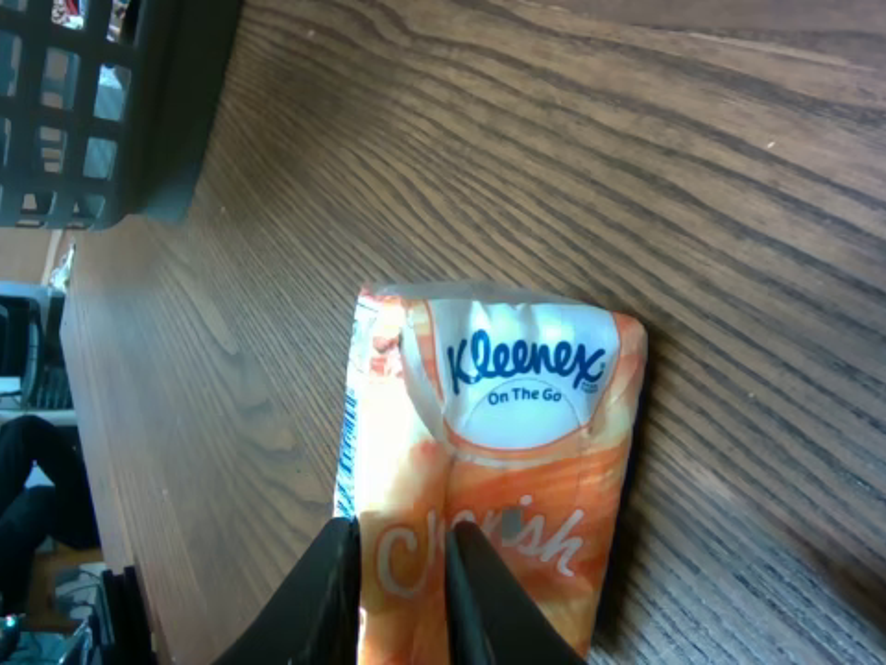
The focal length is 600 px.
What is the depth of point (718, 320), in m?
0.109
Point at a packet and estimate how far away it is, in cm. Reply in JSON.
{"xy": [497, 370], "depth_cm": 10.1}
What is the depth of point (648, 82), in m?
0.124
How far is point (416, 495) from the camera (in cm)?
9.6
